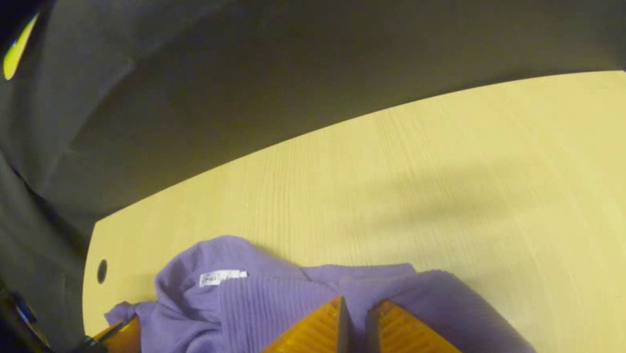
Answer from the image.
Question: the depth at point (x=407, y=90)? Round it.
Answer: About 26 centimeters.

Question: depth of point (x=288, y=205)
Round it.
Answer: About 24 centimeters.

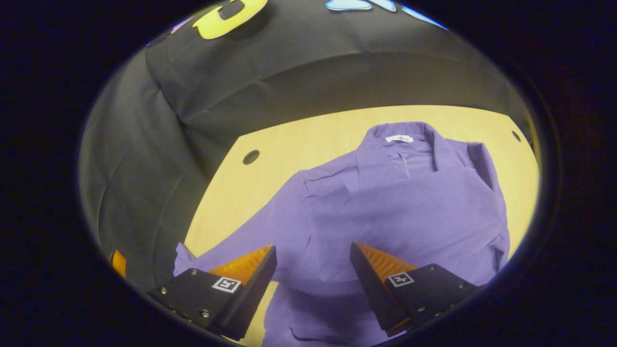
Question: the depth at point (x=284, y=126)? Round it.
Answer: About 48 centimeters.

Question: depth of point (x=207, y=77)
Round it.
Answer: About 35 centimeters.

